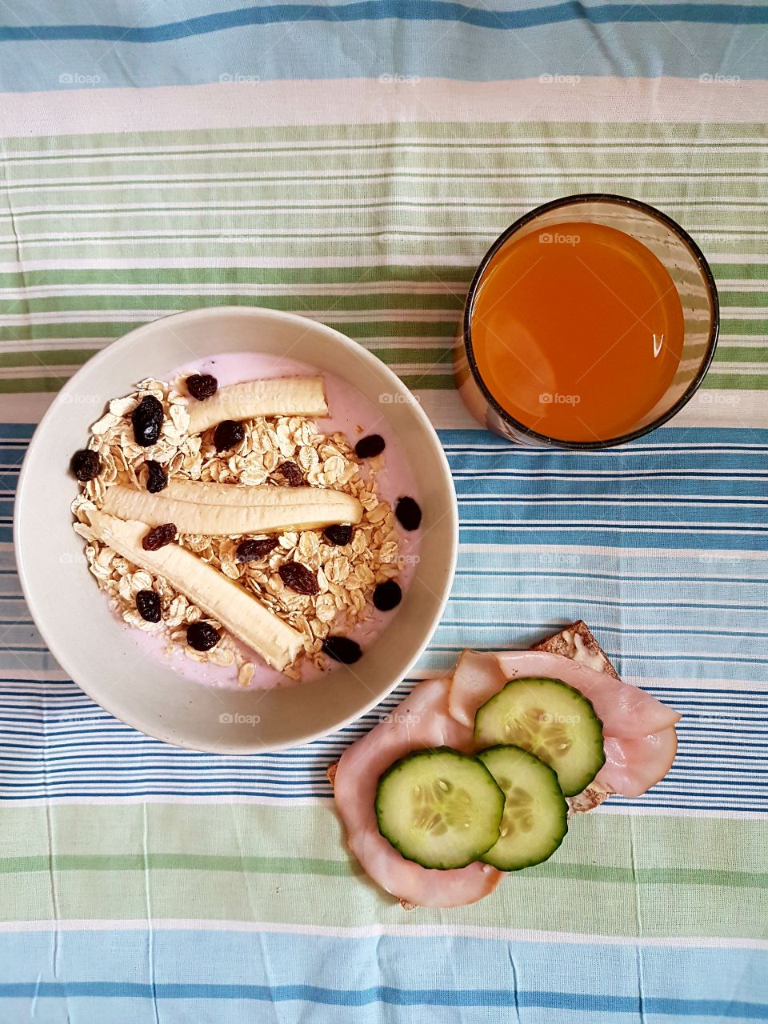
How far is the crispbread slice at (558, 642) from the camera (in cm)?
35.9
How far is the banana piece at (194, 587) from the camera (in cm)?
32.7
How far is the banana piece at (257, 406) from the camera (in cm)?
33.2
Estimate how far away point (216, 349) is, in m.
0.322
